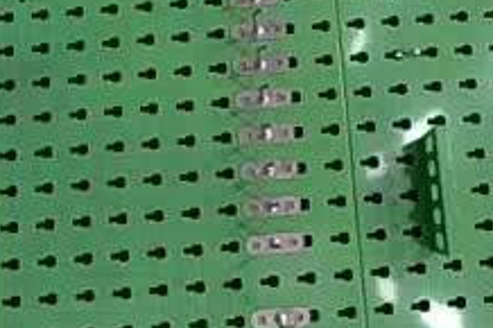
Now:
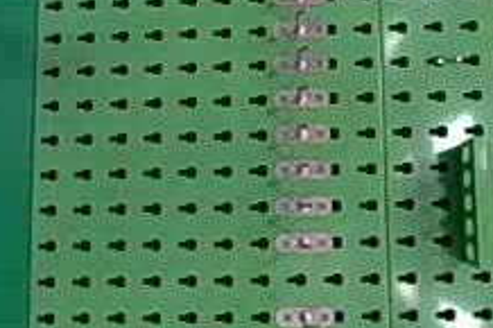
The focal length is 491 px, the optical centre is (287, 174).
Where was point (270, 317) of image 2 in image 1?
[245, 321]
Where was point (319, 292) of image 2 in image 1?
[293, 293]
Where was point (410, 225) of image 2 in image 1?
[379, 218]
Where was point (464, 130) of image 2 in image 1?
[427, 121]
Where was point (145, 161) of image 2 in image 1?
[109, 171]
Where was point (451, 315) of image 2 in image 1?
[425, 306]
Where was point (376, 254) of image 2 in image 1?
[348, 250]
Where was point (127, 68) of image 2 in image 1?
[85, 78]
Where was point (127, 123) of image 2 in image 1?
[88, 133]
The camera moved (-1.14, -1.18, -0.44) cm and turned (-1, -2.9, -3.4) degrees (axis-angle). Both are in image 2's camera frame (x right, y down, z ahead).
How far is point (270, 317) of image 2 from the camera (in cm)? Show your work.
In image 1: (245, 321)
Lens distortion: small
Corrected for the turn = (245, 321) rotated by (1, 2.9, 3.4) degrees = (262, 309)
Disparity in x = 262 - 270 = -8 px, too small to triangulate
Depth: about 66.6 cm
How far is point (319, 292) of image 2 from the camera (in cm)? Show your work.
In image 1: (293, 293)
Lens distortion: small
Corrected for the turn = (293, 293) rotated by (1, 2.9, 3.4) degrees = (311, 285)
Disparity in x = 311 - 319 = -8 px, too small to triangulate
Depth: about 66.5 cm
